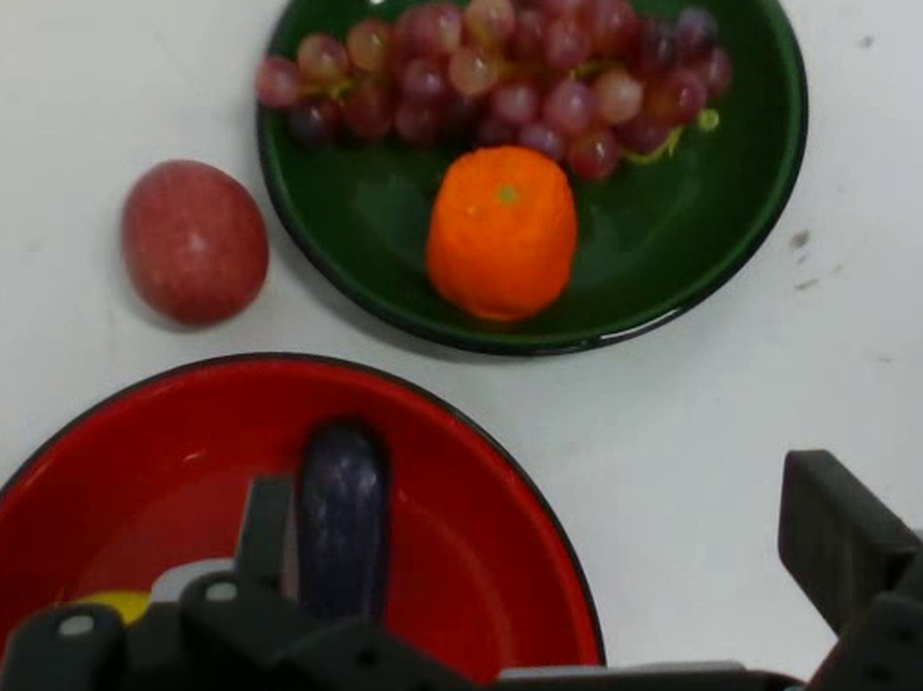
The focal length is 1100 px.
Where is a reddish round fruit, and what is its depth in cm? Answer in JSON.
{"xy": [192, 239], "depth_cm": 41.7}
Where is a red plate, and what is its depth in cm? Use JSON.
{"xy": [99, 458], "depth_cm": 42.6}
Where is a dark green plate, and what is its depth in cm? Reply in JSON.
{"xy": [356, 203], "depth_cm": 47.0}
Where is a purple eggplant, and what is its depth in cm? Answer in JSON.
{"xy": [343, 515], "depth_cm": 39.2}
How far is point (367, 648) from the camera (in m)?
0.115
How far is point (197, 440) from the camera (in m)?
0.436
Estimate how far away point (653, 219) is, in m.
0.457
